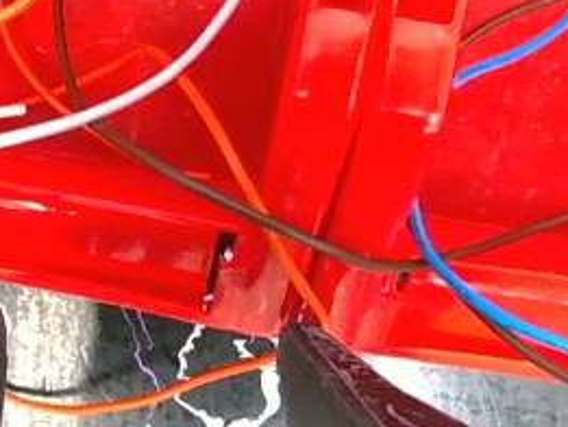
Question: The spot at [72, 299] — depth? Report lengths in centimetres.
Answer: 18.9 centimetres

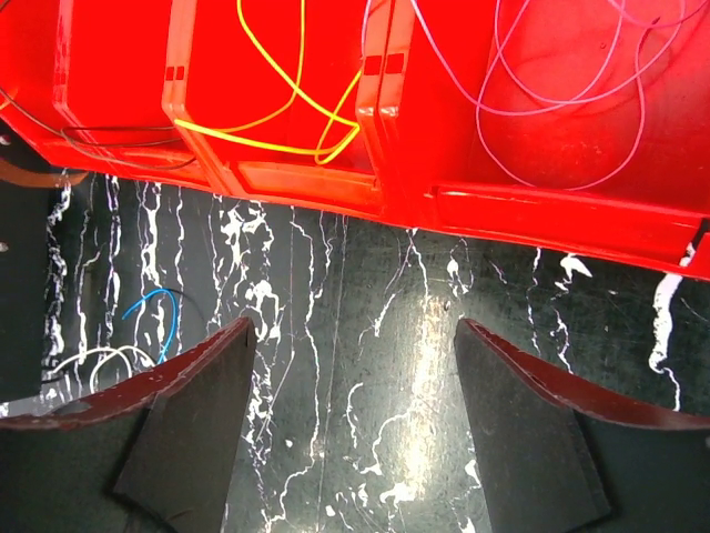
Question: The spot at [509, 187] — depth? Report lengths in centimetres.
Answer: 16.9 centimetres

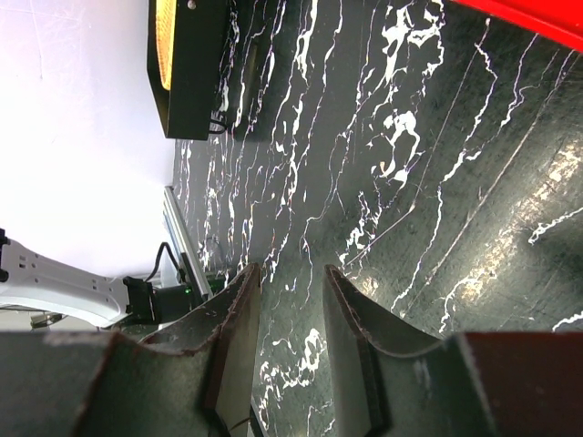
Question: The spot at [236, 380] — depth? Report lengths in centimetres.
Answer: 8.4 centimetres

